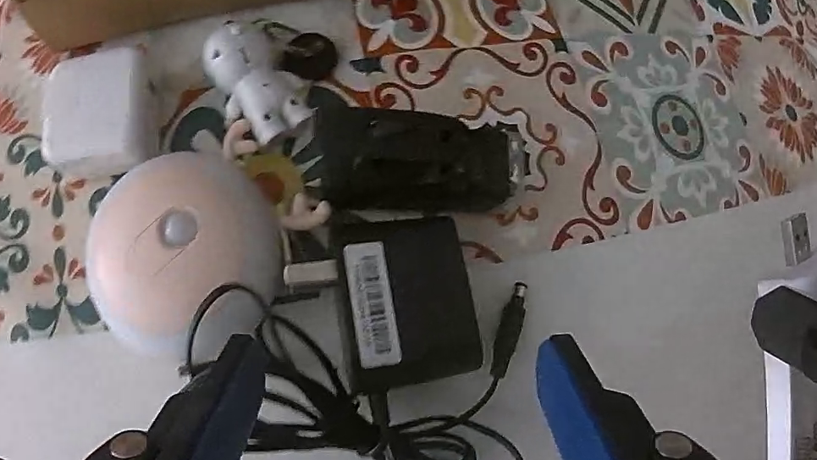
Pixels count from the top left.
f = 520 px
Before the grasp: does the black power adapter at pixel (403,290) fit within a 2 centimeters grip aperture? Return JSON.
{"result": false}
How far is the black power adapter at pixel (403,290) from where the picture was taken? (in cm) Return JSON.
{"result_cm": 15.5}
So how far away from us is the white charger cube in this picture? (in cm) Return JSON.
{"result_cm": 16.5}
